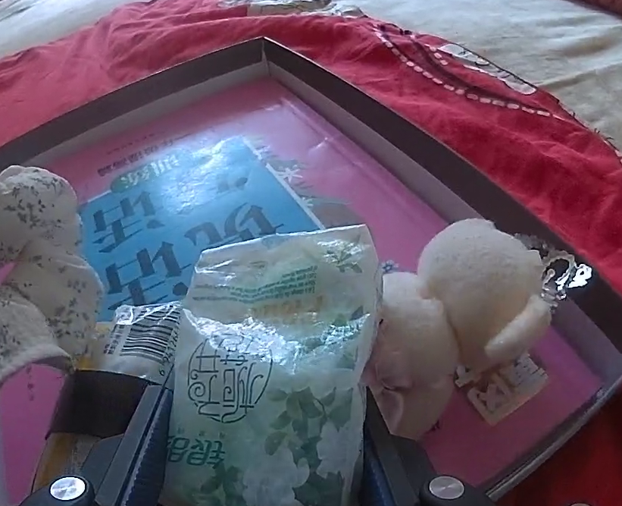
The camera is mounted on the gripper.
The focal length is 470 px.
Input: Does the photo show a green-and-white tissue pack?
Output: Yes
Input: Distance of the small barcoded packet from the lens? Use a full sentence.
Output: The range from the camera to the small barcoded packet is 5.2 inches.
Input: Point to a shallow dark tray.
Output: (367, 171)
